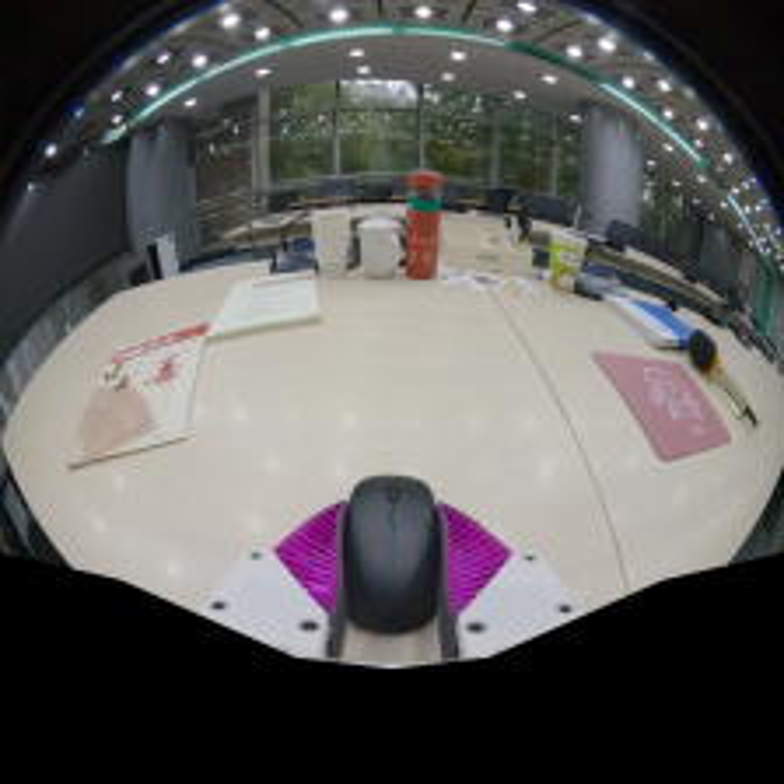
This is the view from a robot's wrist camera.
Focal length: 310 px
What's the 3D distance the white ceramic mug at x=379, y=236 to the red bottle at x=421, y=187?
127 mm
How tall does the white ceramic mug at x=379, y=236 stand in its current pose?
113 mm
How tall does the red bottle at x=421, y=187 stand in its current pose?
205 mm
